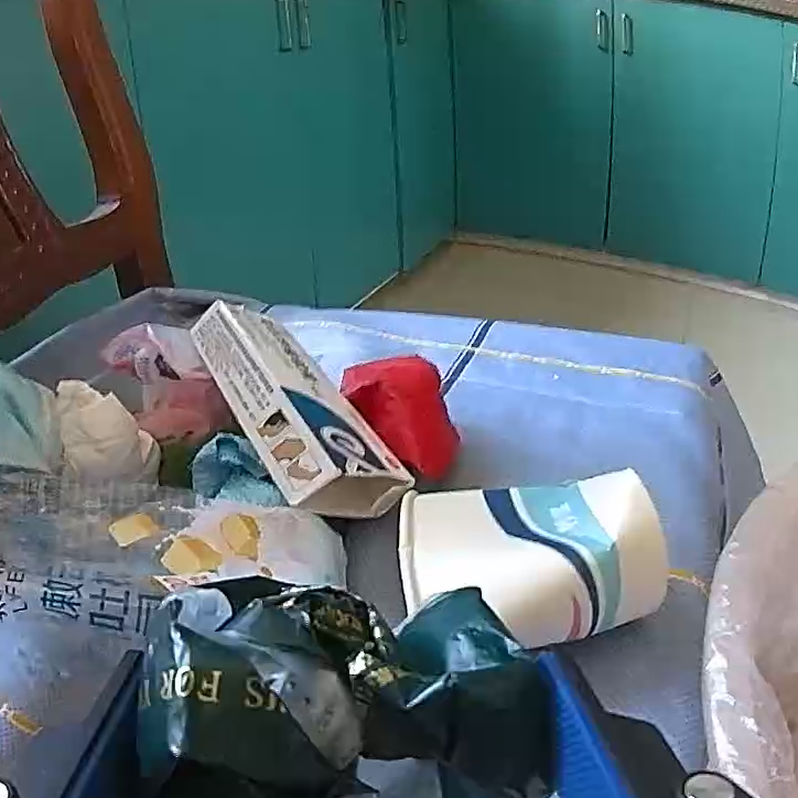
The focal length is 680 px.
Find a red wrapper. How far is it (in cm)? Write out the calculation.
Pixel: (402, 410)
Edges: (372, 360), (457, 460)
Size in the image = √((457 - 372)² + (460 - 360)²) = 131 px
Real size ≈ 6.1 cm
Depth = focal length × real size / size in the image = 680 × 6.1 / 131 = 31.7 cm
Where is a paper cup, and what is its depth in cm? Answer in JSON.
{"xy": [539, 554], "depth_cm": 20.0}
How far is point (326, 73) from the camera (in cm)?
106.3
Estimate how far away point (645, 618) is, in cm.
22.4
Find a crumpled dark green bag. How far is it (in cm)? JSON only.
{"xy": [317, 731], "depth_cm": 9.5}
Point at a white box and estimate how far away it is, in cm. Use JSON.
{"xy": [295, 399], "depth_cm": 26.9}
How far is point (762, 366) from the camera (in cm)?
121.8
